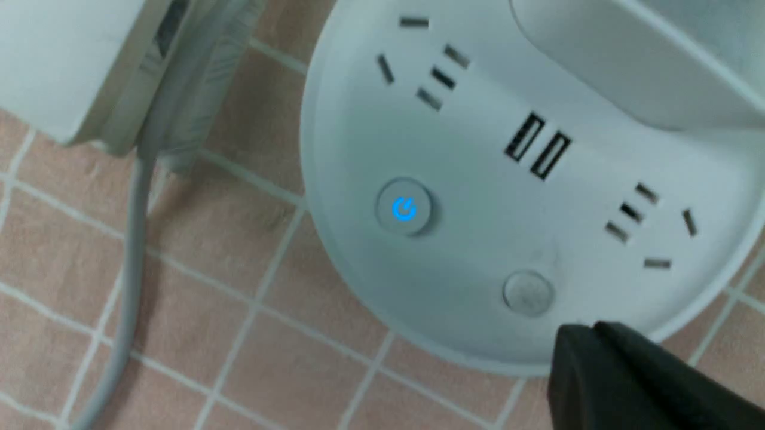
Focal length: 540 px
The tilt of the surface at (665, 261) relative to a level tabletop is 1°.
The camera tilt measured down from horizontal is 80°.
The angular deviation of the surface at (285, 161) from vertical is 90°.
